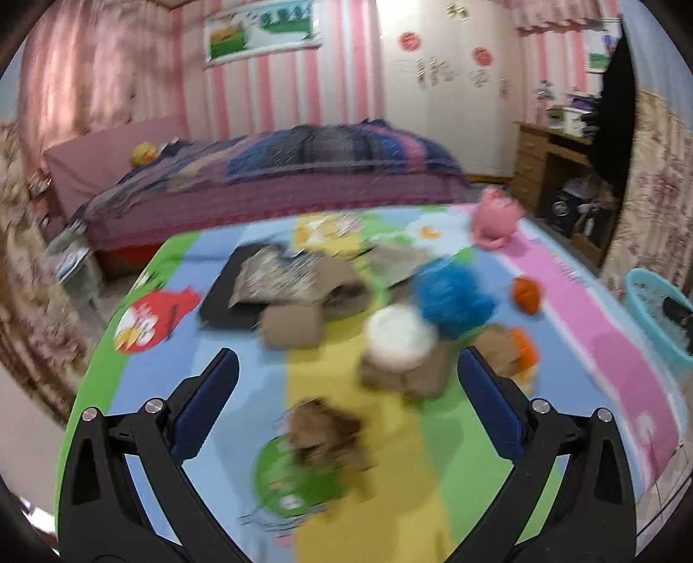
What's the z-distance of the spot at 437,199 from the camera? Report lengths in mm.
1075 millimeters
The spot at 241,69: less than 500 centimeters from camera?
Yes
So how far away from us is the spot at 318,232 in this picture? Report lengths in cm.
40.2 centimeters
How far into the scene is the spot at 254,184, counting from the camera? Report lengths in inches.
39.8 inches
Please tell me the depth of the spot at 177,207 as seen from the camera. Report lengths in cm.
101.3 centimeters
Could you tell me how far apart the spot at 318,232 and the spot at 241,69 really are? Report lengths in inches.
116.4 inches
